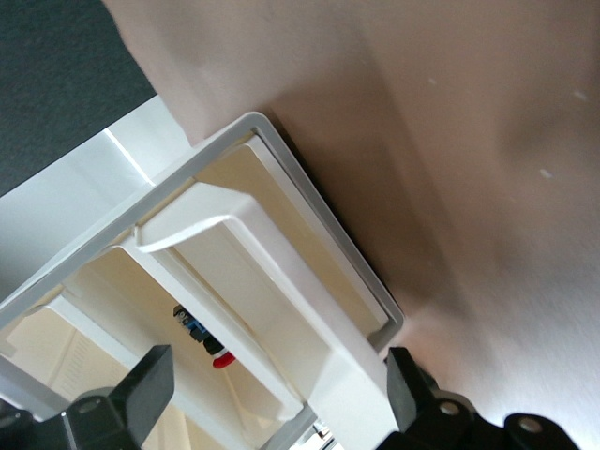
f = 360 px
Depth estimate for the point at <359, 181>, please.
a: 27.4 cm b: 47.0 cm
a
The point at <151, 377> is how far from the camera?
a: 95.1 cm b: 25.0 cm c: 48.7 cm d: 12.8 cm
d
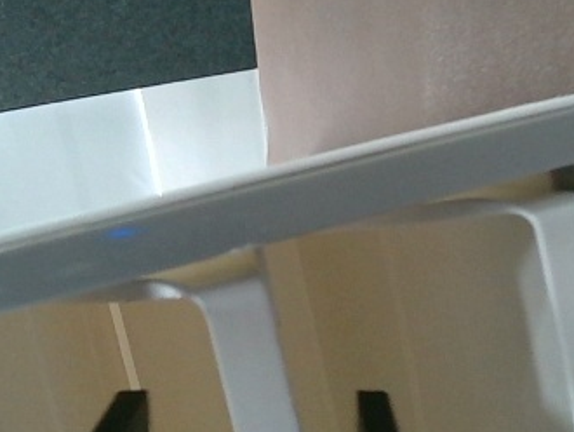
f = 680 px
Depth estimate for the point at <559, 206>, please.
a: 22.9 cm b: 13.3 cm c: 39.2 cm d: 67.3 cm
b
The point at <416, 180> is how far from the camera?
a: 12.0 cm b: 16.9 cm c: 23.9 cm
a
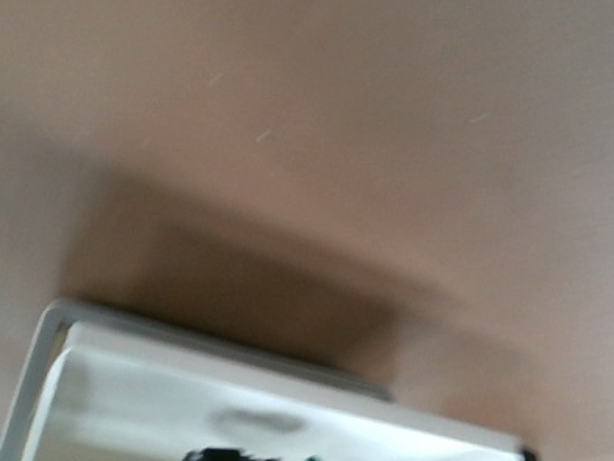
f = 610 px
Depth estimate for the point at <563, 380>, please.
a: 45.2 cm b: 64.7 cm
a
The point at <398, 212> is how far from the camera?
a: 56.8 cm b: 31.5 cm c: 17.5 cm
b
